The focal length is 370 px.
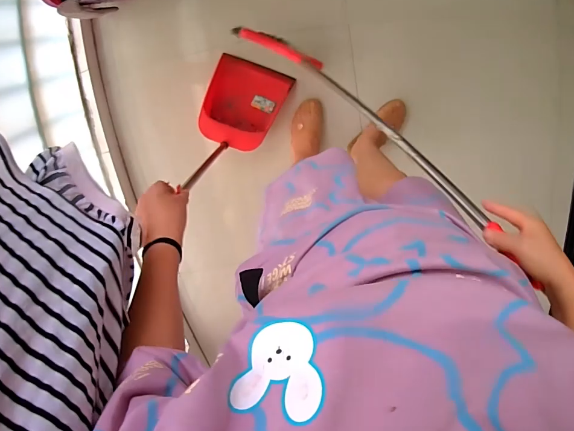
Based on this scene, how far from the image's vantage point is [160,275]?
42.3 cm

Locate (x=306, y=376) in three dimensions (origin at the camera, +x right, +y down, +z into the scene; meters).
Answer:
(0.009, 0.087, 0.188)

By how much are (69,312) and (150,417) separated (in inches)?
5.00

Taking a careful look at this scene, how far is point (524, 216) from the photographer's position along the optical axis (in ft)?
1.31

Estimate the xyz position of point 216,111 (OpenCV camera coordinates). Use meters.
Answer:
(-0.238, -0.338, 1.171)

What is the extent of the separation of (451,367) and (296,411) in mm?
86

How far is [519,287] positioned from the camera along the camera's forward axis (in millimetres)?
249

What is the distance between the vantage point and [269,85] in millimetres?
1084

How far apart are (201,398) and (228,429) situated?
22 mm

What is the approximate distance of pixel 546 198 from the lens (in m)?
1.20

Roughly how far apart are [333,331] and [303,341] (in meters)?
0.02

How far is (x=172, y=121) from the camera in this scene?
142.4cm

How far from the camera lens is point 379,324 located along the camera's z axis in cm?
20.8

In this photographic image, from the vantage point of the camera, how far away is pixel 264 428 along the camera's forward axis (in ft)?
0.57

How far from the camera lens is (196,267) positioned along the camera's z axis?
5.456 ft

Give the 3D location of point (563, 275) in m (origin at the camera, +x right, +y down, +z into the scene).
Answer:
(0.311, 0.065, 0.330)
